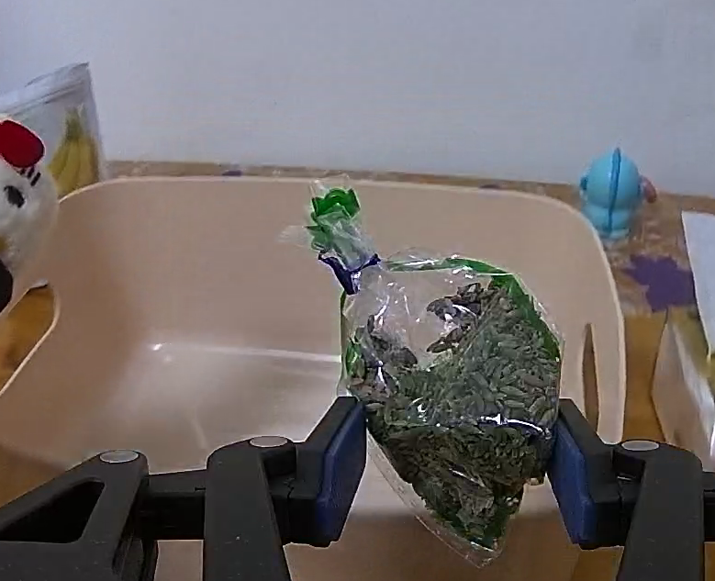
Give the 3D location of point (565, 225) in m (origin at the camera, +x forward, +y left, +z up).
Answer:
(0.323, -0.101, 0.032)

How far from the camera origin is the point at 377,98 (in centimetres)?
60.6

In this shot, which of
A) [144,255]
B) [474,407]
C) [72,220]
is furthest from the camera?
[144,255]

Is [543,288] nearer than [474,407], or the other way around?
[474,407]

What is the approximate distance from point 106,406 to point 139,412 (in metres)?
0.021

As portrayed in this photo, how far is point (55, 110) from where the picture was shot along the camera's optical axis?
18.91 inches

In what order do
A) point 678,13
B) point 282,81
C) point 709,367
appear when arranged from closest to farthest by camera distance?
1. point 709,367
2. point 678,13
3. point 282,81

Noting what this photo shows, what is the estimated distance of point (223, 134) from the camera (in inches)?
26.14

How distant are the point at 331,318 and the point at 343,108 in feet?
0.931

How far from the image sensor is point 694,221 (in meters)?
0.317

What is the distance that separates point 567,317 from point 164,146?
49.7 centimetres

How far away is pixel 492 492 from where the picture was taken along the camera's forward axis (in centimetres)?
12.7

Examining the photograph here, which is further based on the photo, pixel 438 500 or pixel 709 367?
pixel 709 367

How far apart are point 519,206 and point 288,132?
14.16 inches

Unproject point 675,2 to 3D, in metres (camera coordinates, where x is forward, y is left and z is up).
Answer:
(0.489, -0.259, 0.241)

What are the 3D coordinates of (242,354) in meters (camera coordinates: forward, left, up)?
(0.424, 0.072, -0.040)

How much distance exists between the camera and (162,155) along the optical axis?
27.38 inches

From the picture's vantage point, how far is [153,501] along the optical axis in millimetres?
90

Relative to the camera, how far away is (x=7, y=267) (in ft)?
0.658

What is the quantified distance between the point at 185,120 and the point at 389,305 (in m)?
0.585

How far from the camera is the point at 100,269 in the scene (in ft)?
1.307

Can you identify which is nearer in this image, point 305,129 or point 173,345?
point 173,345

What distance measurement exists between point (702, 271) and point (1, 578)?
1.086 ft
